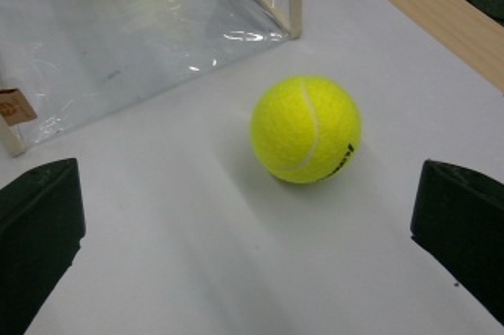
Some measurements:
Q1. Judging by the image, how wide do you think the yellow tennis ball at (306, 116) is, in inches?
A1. 2.4 in

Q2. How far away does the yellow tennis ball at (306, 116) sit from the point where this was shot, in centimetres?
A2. 18.3 cm

